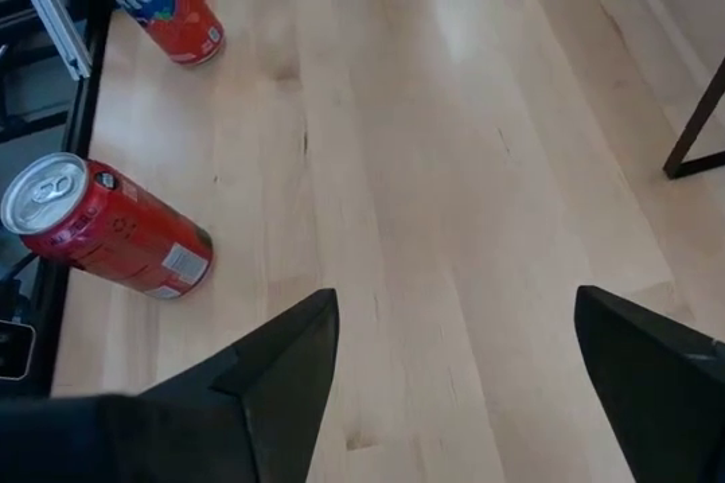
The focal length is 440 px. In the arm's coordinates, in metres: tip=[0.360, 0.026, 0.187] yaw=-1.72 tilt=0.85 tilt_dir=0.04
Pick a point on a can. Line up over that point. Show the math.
Can: at (86, 218)
Going straight down, the gripper lands at: (498, 404)
Offset right in the image ≈ -0.218 m
Offset up in the image ≈ 0.092 m
Image right, in the arm's axes = (cos(yaw), sin(yaw)) = (cos(-1.72), sin(-1.72)) = (-0.149, -0.989)
Image up, in the arm's axes = (-sin(yaw), cos(yaw)) = (0.989, -0.149)
Move = offset right × image right + offset up × image up = -0.218 × (-0.149, -0.989) + 0.092 × (0.989, -0.149) = (0.123, 0.202) m
Target = tip + move = (0.360, 0.026) + (0.123, 0.202) = (0.483, 0.228) m
Length of the move = √(0.123² + 0.202²) = 0.237 m
Lined up before the move (within 0.02 m)? 0.237 ≥ 0.02, so no
